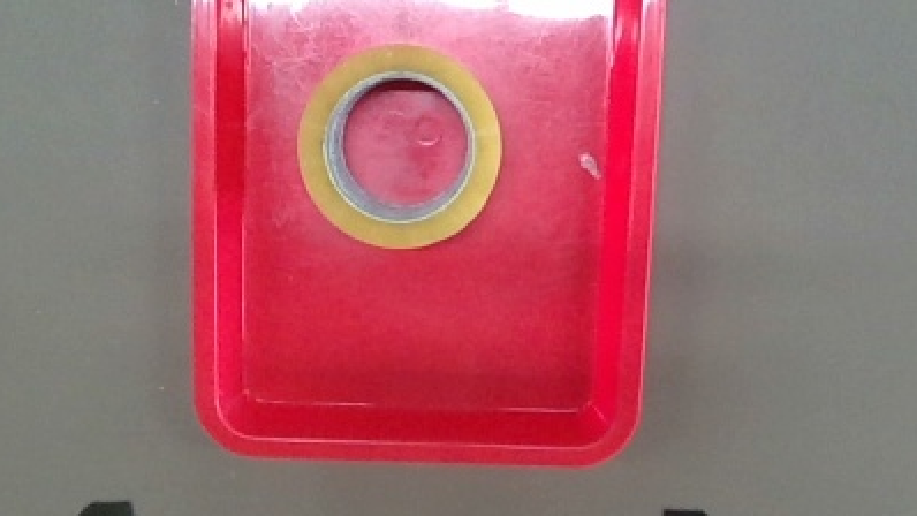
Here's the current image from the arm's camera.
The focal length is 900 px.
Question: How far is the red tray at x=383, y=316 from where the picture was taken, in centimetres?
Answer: About 55 cm.

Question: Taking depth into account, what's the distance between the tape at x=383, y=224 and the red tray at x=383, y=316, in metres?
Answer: About 0.08 m.

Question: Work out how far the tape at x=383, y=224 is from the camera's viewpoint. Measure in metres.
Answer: About 0.49 m.

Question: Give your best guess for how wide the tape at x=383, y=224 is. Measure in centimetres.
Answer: About 11 cm.

